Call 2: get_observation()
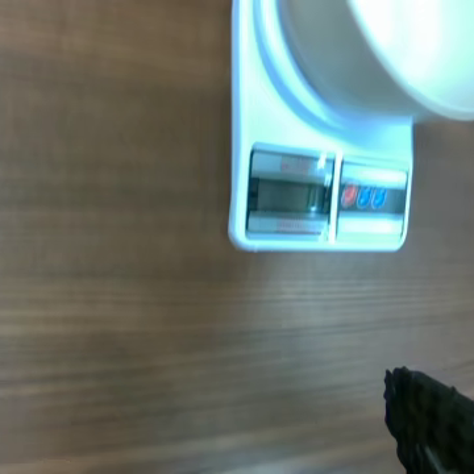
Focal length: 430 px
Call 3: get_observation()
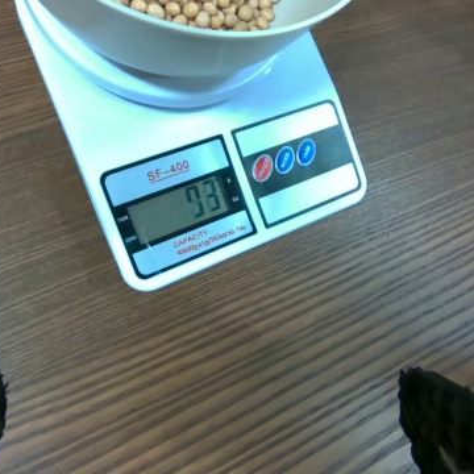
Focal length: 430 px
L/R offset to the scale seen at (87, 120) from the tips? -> left: 6.0 cm
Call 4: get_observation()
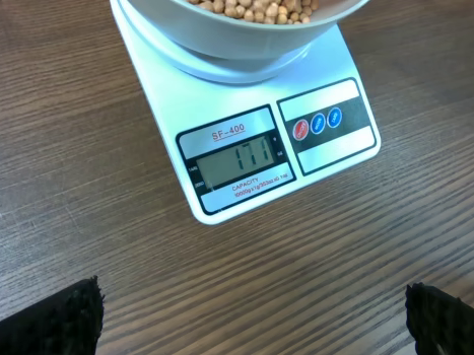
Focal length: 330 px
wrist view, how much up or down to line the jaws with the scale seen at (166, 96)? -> up: 3.1 cm
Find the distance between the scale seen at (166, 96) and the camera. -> roughly 20.5 cm
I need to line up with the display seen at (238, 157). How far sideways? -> left: 1.5 cm
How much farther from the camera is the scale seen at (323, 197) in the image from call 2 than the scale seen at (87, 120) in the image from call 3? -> 8.1 cm
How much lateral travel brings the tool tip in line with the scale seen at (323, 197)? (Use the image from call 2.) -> right: 8.3 cm
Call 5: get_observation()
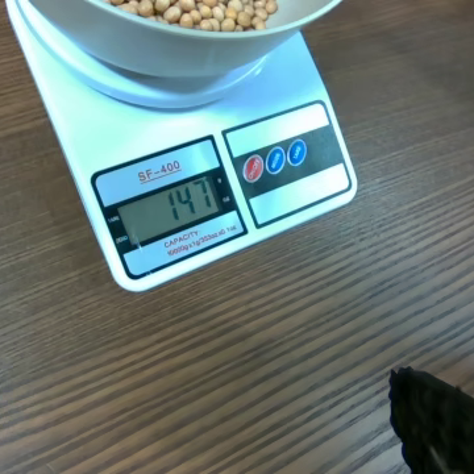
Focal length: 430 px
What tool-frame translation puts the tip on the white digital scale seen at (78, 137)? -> left: 6.0 cm; up: 2.6 cm; forward: 13.4 cm
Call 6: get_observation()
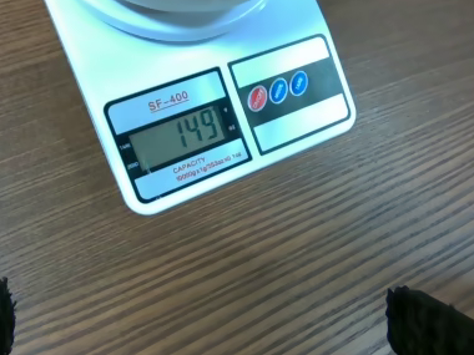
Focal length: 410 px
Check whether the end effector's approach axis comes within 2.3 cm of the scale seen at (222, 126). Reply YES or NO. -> YES
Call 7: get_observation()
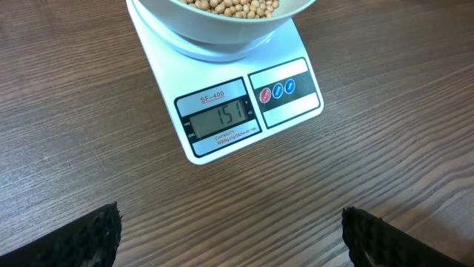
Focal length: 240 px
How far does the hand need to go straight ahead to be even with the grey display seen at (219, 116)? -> roughly 13.1 cm
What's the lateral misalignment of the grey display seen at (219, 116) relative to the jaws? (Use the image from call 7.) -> left: 1.6 cm
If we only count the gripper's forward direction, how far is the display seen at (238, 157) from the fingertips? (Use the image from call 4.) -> roughly 13.1 cm
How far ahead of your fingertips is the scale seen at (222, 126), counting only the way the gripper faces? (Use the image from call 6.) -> roughly 14.0 cm
